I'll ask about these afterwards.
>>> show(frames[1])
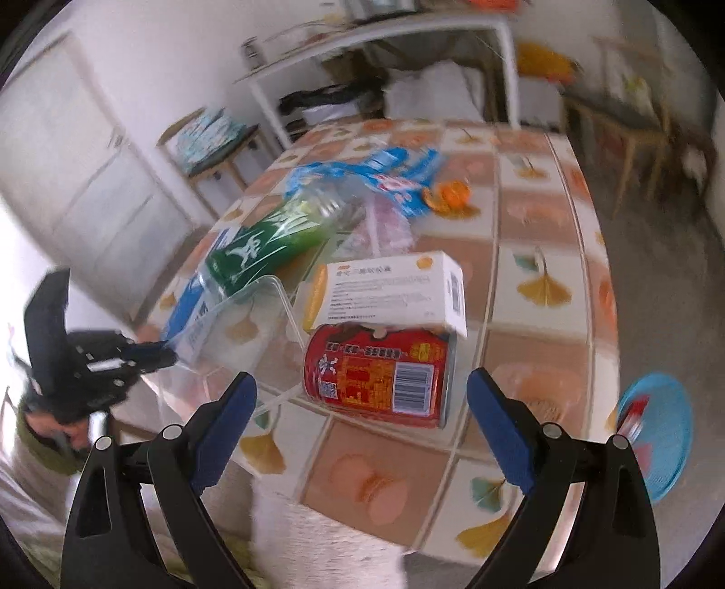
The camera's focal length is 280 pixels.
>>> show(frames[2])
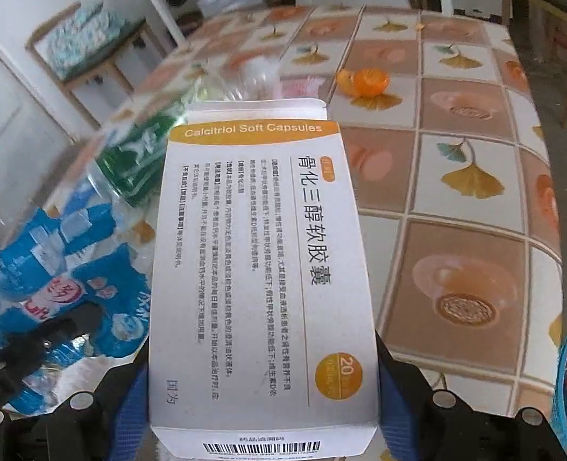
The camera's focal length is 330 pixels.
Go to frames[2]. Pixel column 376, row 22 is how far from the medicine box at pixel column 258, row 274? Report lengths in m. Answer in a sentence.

I get 0.495 m.

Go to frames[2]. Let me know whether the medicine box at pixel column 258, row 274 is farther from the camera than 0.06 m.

Yep.

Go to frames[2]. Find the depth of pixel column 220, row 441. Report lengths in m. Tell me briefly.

Approximately 0.085 m.

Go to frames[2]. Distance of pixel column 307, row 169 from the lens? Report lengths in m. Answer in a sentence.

The camera is 0.124 m from pixel column 307, row 169.

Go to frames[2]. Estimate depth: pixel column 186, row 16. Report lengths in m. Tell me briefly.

Somewhere near 1.654 m.

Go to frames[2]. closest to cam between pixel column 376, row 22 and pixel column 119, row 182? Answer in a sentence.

It's pixel column 119, row 182.

